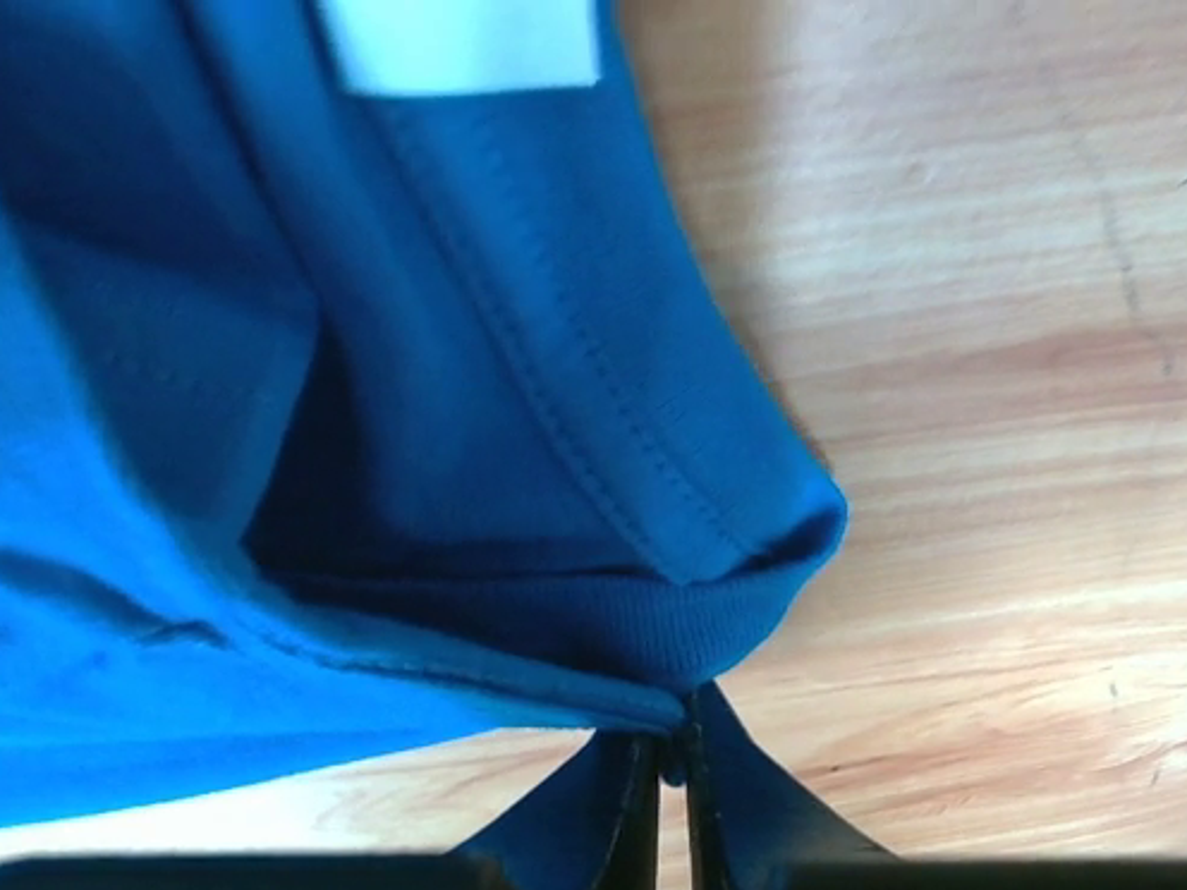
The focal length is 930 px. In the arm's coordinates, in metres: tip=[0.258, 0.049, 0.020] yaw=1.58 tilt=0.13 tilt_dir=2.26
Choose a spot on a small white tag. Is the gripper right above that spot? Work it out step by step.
Small white tag: pixel (396, 46)
Going straight down, the gripper lands at: (671, 672)
Gap right in the picture ≈ -0.023 m
Gap up in the picture ≈ 0.096 m
Picture right, in the arm's axes = (cos(yaw), sin(yaw)) = (cos(1.58), sin(1.58)) = (-0.009, 1.000)
Picture up, in the arm's axes = (-sin(yaw), cos(yaw)) = (-1.000, -0.009)
Move = gap right * picture right + gap up * picture up = -0.023 * (-0.009, 1.000) + 0.096 * (-1.000, -0.009) = (-0.096, -0.024) m
Target = tip + move = (0.258, 0.049) + (-0.096, -0.024) = (0.162, 0.025) m
Length of the move = sqrt((-0.096)^2 + (-0.024)^2) = 0.099 m
Lined up (within 0.02 m)? 0.099 >= 0.02, so no
